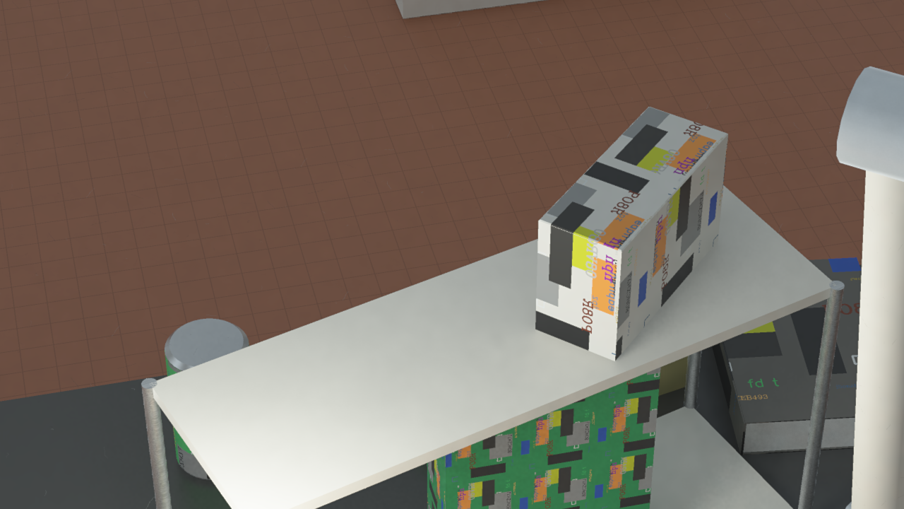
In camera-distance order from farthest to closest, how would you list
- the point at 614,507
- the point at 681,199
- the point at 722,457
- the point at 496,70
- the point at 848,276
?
the point at 496,70
the point at 848,276
the point at 722,457
the point at 614,507
the point at 681,199

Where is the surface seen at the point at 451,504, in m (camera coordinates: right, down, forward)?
(0.000, 0.183, 1.600)

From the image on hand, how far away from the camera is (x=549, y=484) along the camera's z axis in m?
1.61

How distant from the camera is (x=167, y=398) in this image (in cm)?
147.5

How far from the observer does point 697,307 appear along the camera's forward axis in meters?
1.55

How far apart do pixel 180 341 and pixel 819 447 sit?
0.50 meters

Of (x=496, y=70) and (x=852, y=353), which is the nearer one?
(x=852, y=353)

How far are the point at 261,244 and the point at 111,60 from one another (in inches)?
21.60

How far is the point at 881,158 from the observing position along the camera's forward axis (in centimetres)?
114.1

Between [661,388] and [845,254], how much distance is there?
4.446 feet

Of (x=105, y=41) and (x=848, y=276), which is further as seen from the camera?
(x=105, y=41)

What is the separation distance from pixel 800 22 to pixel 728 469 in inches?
77.13

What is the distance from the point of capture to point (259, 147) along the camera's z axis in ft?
10.95

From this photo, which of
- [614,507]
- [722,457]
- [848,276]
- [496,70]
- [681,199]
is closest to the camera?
[681,199]

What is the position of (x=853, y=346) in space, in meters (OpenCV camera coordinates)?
(0.338, 0.078, 1.837)

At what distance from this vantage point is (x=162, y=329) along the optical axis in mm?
3005

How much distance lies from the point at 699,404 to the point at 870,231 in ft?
2.12

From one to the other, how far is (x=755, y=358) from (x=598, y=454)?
272 millimetres

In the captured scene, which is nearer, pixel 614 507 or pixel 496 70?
pixel 614 507

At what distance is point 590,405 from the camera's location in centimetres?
157.1

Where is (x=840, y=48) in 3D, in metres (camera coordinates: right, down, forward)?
(0.631, -0.335, 3.548)

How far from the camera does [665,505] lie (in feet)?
5.67

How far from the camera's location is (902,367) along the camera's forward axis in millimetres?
1290
